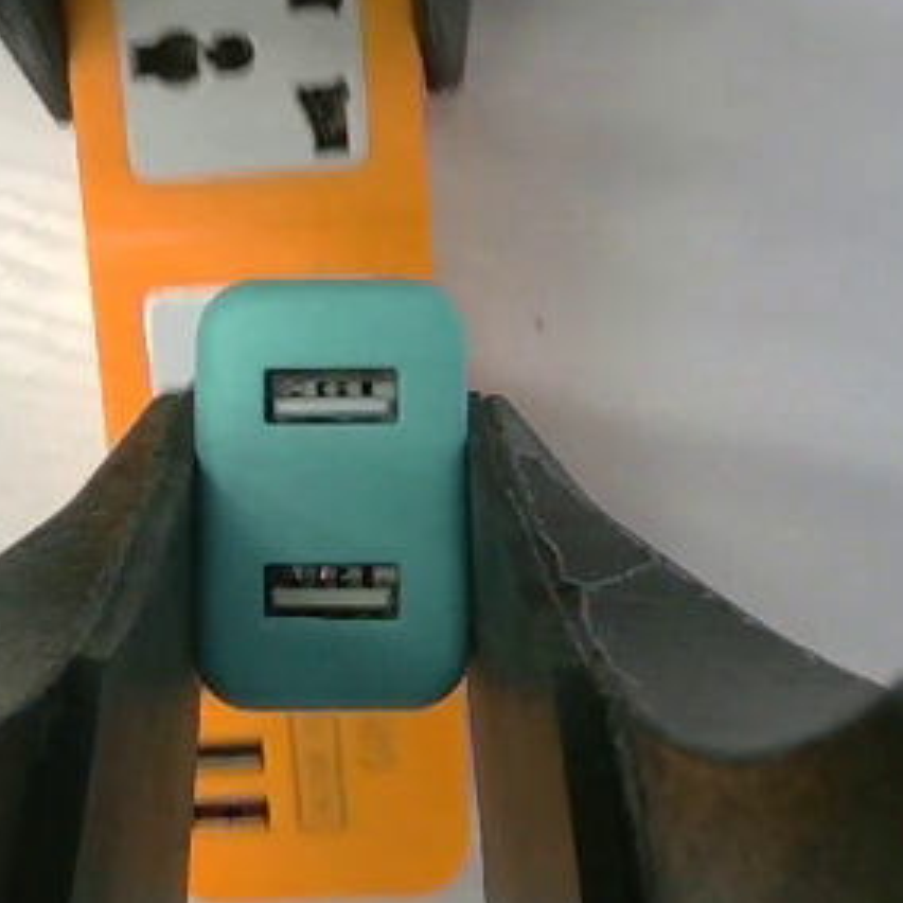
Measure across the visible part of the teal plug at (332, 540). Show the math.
Real span ~ 4.0 cm
Edge pixels: (332, 281), (332, 710)
Apparent span = 710 - 281 = 429 px
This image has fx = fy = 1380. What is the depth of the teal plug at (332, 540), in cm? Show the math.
Depth = focal length * real span / apparent span = 1380 * 4.0 / 429 = 12.9 cm
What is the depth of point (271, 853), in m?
0.202
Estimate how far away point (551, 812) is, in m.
0.069
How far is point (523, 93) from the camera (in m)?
0.217
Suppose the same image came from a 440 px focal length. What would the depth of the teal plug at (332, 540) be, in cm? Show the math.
Depth = focal length * real span / apparent span = 440 * 4.0 / 429 = 4.1 cm
